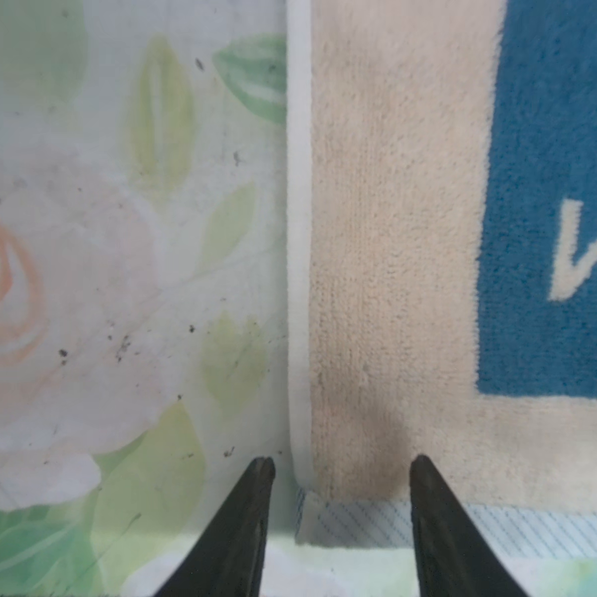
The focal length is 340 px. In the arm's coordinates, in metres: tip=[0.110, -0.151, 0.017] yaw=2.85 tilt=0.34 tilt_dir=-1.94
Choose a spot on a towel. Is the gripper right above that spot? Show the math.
Towel: at (560, 175)
Spot straight below the gripper: (338, 457)
Gap right in the image ≈ 0.061 m
Gap up in the image ≈ 0.079 m
Image right, in the arm's axes = (cos(yaw), sin(yaw)) = (cos(2.85), sin(2.85)) = (-0.958, 0.287)
Image up, in the arm's axes = (-sin(yaw), cos(yaw)) = (-0.287, -0.958)
Move = gap right × image right + gap up × image up = 0.061 × (-0.958, 0.287) + 0.079 × (-0.287, -0.958) = (-0.081, -0.058) m
Target = tip + move = (0.110, -0.151) + (-0.081, -0.058) = (0.029, -0.209) m
Length of the move = √((-0.081)² + (-0.058)²) = 0.100 m
Lined up (within 0.02 m)? 0.100 ≥ 0.02, so no
